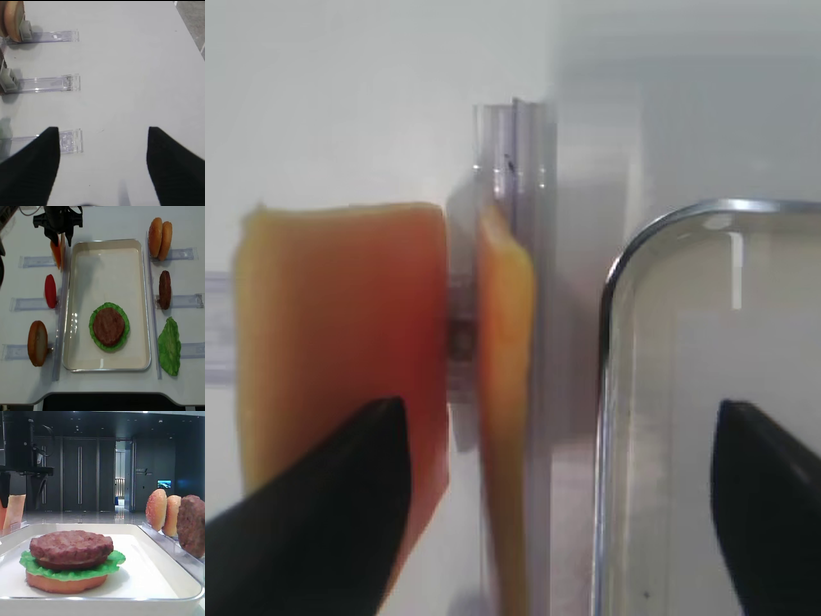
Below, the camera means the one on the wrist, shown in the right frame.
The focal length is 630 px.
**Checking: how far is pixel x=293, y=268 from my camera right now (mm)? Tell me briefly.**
Along the camera's viewing axis, pixel x=293, y=268 is 87 mm out.

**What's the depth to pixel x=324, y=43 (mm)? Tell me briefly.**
The z-distance from the camera to pixel x=324, y=43 is 174 mm.

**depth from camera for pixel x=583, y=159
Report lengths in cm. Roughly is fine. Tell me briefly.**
Pixel x=583, y=159 lies at roughly 17 cm from the camera.

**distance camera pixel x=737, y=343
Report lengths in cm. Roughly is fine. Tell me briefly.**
In camera coordinates, pixel x=737, y=343 has a depth of 18 cm.

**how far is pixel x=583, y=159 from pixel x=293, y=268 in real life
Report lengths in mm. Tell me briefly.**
distance from pixel x=293, y=268 to pixel x=583, y=159 is roughly 105 mm

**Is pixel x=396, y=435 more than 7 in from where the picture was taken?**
no

